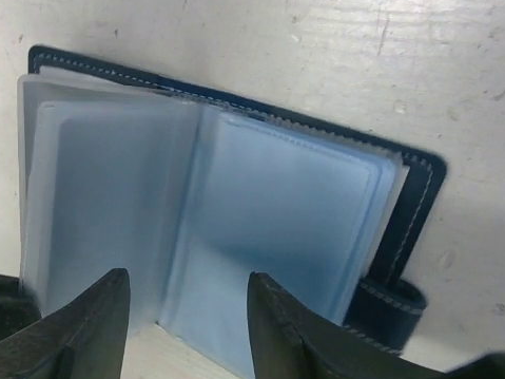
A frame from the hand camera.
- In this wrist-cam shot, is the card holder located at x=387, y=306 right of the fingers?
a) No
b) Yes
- b
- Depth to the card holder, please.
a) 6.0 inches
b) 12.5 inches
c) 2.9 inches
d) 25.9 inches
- a
